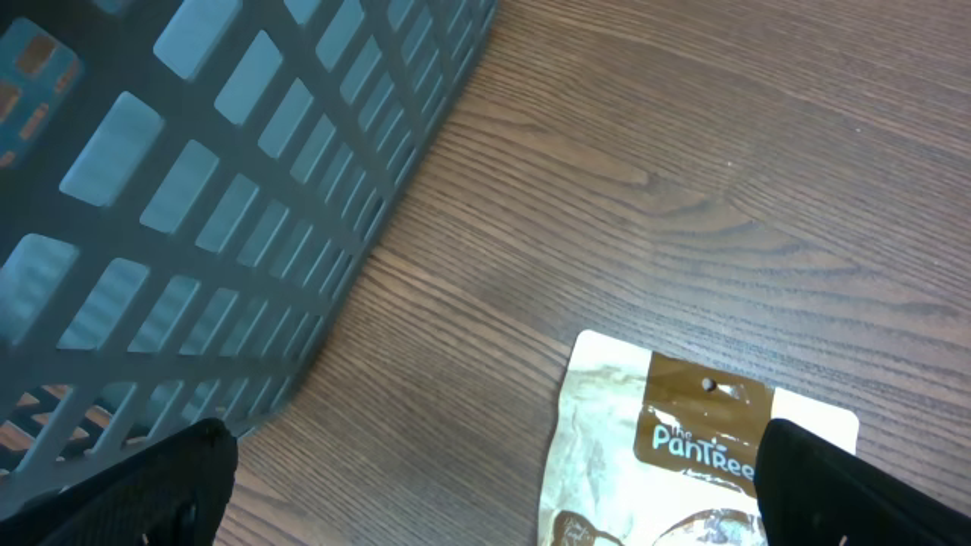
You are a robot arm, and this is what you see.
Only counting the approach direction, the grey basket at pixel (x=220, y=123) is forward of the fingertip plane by 7 centimetres.
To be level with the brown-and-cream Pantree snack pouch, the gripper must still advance 13 centimetres.
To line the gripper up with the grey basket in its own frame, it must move 5 centimetres up.
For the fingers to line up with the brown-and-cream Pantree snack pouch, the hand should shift 10 centimetres to the right.
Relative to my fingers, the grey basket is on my left.
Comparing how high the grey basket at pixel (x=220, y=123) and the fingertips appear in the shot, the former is higher.
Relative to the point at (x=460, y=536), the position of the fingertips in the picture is higher.
